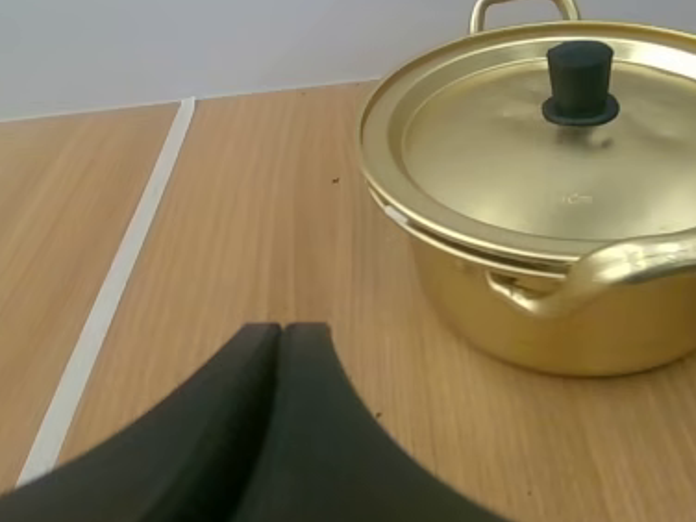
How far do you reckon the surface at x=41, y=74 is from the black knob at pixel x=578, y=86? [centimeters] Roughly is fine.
38 centimetres
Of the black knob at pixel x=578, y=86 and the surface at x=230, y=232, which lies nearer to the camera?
The black knob at pixel x=578, y=86
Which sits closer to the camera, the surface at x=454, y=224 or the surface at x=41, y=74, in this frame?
The surface at x=454, y=224
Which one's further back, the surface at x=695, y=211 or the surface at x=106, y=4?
The surface at x=106, y=4
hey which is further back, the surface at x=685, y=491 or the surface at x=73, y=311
The surface at x=73, y=311
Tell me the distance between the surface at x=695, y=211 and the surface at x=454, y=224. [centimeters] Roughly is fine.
7 centimetres
